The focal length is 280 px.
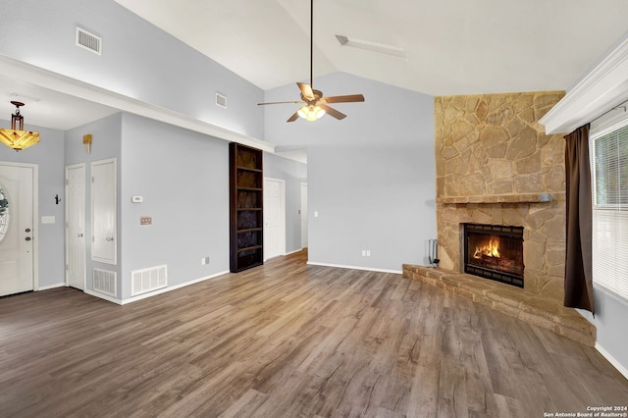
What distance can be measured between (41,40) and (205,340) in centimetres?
383

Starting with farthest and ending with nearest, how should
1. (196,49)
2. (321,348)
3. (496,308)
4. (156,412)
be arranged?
(196,49) > (496,308) > (321,348) > (156,412)

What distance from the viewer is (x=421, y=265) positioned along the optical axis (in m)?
5.45

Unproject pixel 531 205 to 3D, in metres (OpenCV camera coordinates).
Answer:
(3.21, -0.05, 4.11)

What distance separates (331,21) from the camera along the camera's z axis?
389cm

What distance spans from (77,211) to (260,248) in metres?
3.48

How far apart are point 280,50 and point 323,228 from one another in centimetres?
369

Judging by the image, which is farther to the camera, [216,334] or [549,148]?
[549,148]

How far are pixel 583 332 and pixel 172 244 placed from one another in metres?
5.48

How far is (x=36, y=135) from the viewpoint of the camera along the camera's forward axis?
3.53 m

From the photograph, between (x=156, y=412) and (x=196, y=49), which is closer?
(x=156, y=412)

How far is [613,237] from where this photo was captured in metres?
2.59

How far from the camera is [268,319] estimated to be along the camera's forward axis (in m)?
3.44

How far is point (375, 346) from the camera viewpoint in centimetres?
276

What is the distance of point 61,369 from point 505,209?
5748mm

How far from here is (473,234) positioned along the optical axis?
195 inches

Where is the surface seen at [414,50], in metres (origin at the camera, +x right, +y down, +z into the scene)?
(1.38, -2.17, 3.80)

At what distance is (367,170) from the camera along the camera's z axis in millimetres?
5945

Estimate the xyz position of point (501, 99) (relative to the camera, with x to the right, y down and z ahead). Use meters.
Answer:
(3.03, -1.76, 4.48)

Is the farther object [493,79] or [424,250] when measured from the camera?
[424,250]

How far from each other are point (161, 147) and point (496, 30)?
15.5ft

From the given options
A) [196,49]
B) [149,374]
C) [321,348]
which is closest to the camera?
[149,374]

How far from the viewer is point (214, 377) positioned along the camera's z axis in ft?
7.47
